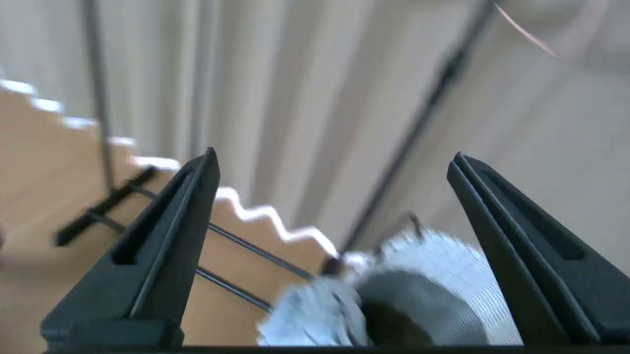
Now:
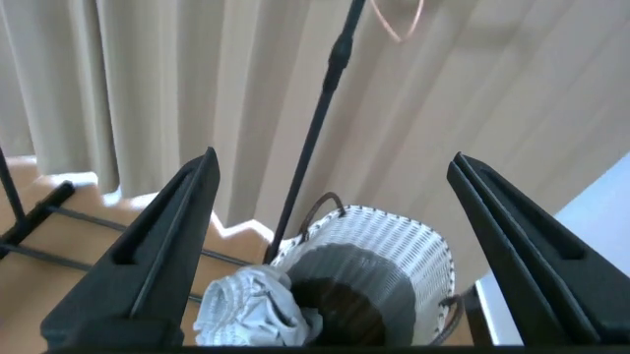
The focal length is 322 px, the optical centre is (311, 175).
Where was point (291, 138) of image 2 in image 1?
[372, 151]
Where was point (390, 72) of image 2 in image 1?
[496, 93]
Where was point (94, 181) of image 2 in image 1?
[175, 167]
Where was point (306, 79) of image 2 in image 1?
[399, 92]
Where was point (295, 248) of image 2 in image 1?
[371, 268]
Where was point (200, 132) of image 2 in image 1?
[280, 134]
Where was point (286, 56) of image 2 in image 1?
[383, 66]
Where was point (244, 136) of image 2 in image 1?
[324, 143]
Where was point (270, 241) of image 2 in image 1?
[329, 252]
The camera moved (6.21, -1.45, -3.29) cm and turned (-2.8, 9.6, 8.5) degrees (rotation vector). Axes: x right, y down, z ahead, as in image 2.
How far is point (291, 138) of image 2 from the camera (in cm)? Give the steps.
Same point in image 1: (372, 151)
Lens distortion: small
Without the rotation = (372, 151) rotated by (2.8, -9.6, -8.5) degrees = (312, 131)
Shift in x = 312 - 291 = 21 px
Pixels from centre = 312 - 311 = 1 px
Depth = (focal length · move right - pixels from centre · move ahead) / shift = (322 · 6.21 - 1 · (-3.29)) / 21 = (1999.62 - (-3.29)) / 21 = 2002.91 / 21 = 95.4 cm
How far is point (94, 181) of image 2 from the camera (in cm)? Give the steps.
Same point in image 1: (175, 167)
Lens distortion: small
Without the rotation = (175, 167) rotated by (2.8, -9.6, -8.5) degrees = (105, 176)
Shift in x = 105 - 94 = 11 px
Pixels from centre = 105 - 311 = -206 px
Depth = (focal length · move right - pixels from centre · move ahead) / shift = (322 · 6.21 - (-206) · (-3.29)) / 11 = (1999.62 - 677.74) / 11 = 1321.88 / 11 = 120.2 cm
